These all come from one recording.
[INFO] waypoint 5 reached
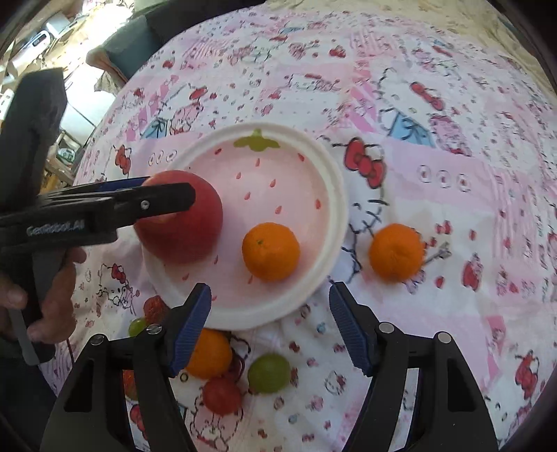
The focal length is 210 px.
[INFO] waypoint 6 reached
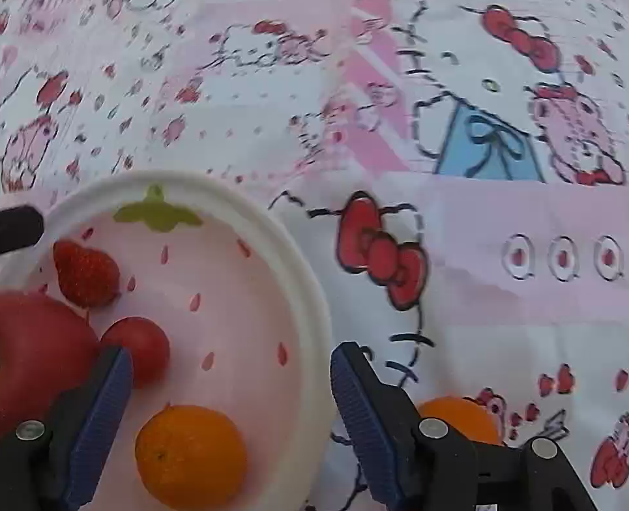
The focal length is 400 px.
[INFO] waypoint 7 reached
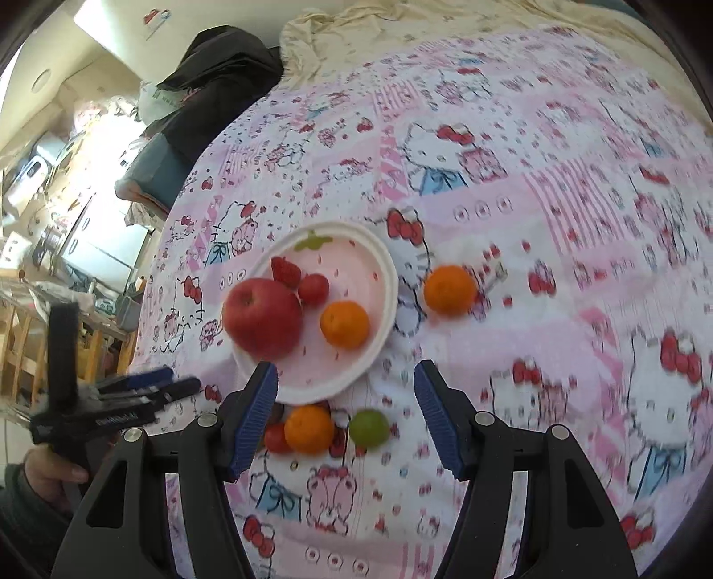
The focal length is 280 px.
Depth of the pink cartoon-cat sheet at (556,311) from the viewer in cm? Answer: about 17.0 centimeters
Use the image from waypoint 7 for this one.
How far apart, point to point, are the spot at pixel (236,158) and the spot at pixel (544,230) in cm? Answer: about 54.8 centimeters
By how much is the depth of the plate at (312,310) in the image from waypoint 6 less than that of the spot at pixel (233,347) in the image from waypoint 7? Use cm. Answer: 14.1 centimeters
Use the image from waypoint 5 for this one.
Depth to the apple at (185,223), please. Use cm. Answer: about 15.3 centimeters
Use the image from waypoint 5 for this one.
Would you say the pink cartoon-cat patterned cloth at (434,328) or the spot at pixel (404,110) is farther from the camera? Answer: the spot at pixel (404,110)
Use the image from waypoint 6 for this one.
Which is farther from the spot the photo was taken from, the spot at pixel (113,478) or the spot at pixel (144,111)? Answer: the spot at pixel (144,111)
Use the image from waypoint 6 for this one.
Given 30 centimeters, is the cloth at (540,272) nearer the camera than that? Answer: yes
